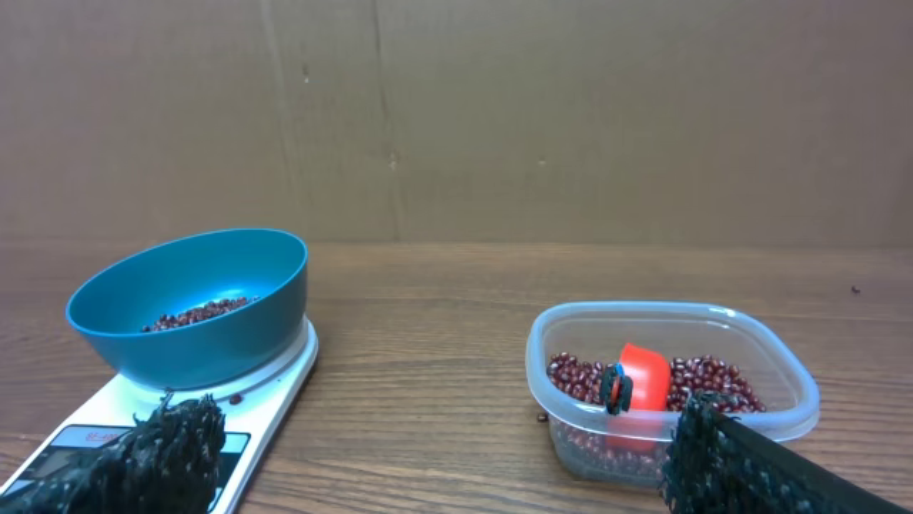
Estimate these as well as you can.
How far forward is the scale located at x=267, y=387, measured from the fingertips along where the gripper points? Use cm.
20.5 cm

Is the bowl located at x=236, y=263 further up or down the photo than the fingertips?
up

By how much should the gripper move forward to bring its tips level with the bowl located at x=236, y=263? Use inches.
12.5 in

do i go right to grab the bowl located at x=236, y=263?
no

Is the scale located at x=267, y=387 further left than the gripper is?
yes

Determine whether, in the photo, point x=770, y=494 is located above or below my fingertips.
below

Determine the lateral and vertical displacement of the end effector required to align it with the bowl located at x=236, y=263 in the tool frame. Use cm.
20.5 cm left, then 11.6 cm down

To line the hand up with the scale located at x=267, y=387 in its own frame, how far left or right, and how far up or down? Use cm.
14.2 cm left, then 16.7 cm down

